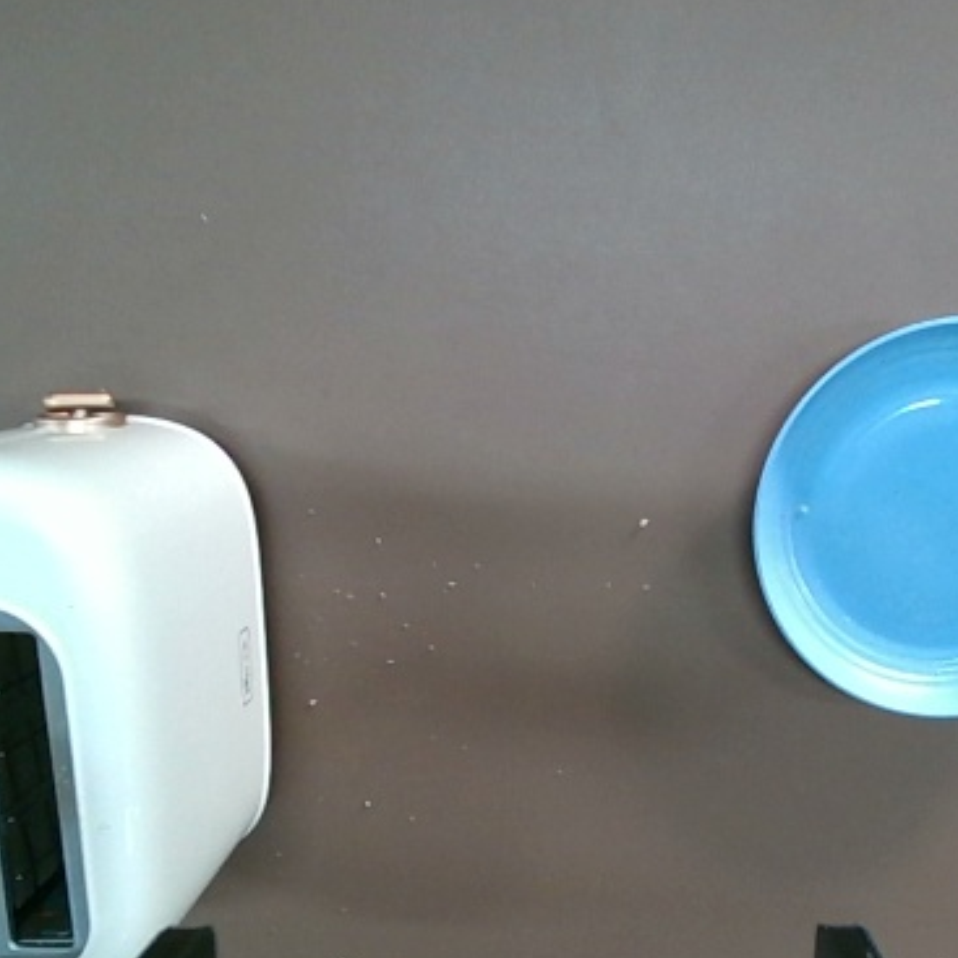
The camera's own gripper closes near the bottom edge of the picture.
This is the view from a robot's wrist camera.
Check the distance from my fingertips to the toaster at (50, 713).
Something like 0.278 metres.
